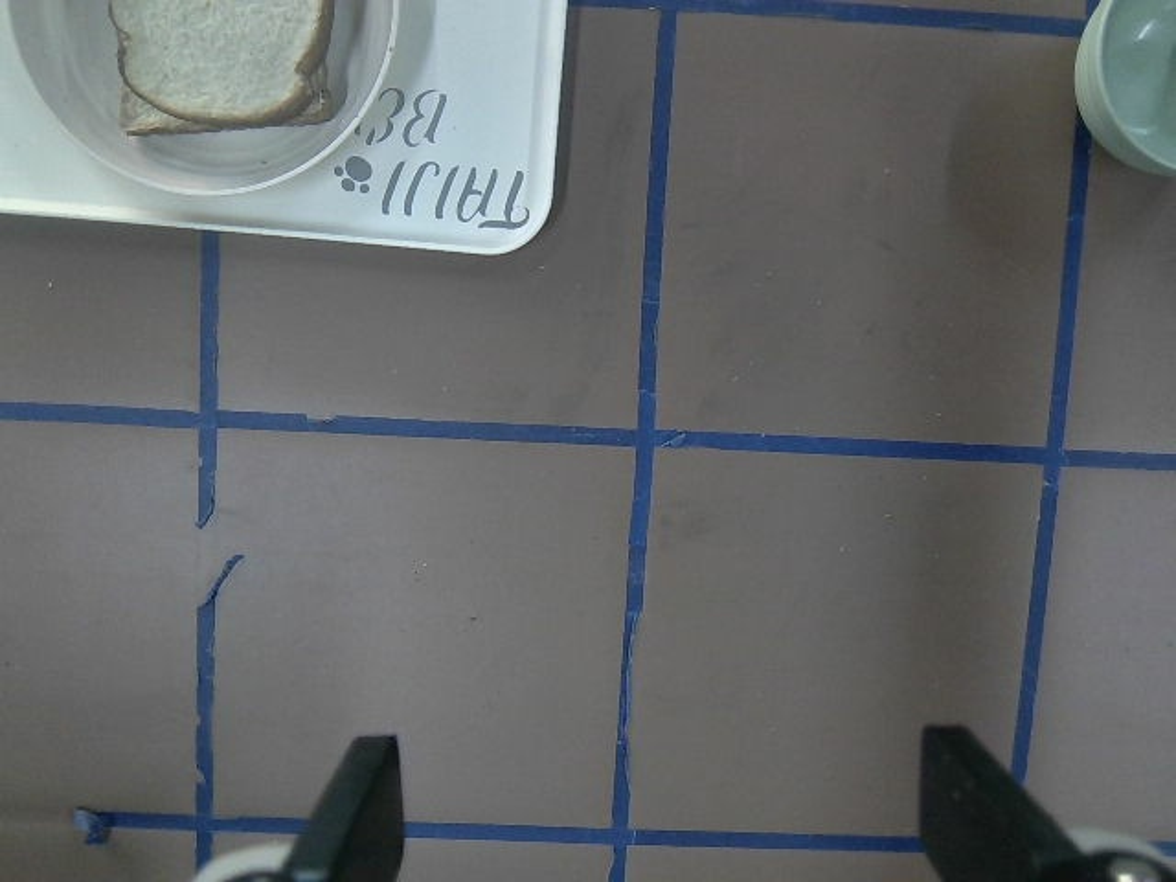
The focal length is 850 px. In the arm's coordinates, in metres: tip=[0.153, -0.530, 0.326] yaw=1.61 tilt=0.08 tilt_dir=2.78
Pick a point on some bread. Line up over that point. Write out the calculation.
Bread: at (223, 45)
Going straight down, the gripper lands at: (597, 521)
Error right in the image: about -0.179 m
Error up in the image: about 0.248 m
Image right, in the arm's axes = (cos(yaw), sin(yaw)) = (cos(1.61), sin(1.61)) = (-0.039, 0.999)
Image up, in the arm's axes = (-sin(yaw), cos(yaw)) = (-0.999, -0.039)
Move = error right * image right + error up * image up = -0.179 * (-0.039, 0.999) + 0.248 * (-0.999, -0.039) = (-0.241, -0.188) m
Goal = tip + move = (0.153, -0.530) + (-0.241, -0.188) = (-0.088, -0.718) m
Distance to move = sqrt((-0.241)^2 + (-0.188)^2) = 0.306 m
Lined up already (within 0.02 m)? 0.306 >= 0.02, so no
